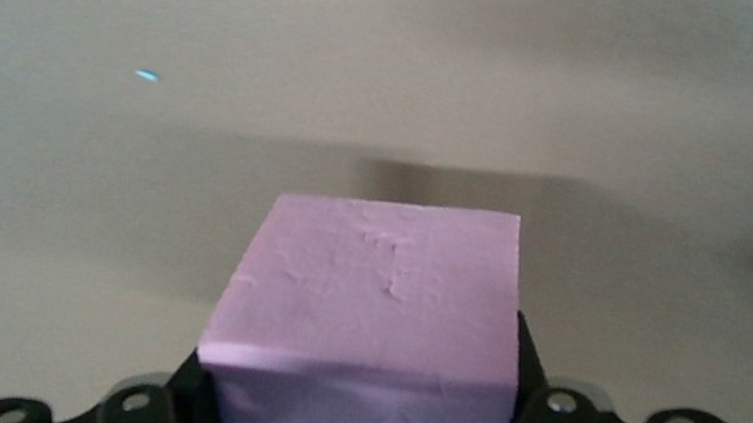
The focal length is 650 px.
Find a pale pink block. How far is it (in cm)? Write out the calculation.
Pixel: (359, 345)
Edges: (199, 349), (516, 353)
Span in the image = √((516 − 199)² + (353 − 349)²) = 317 px
Actual span ≈ 6.1 cm
Distance = focal length × actual span / span in the image = 650 × 6.1 / 317 = 12.5 cm
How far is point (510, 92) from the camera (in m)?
0.206
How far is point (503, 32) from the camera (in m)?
0.201
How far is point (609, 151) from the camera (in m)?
0.207
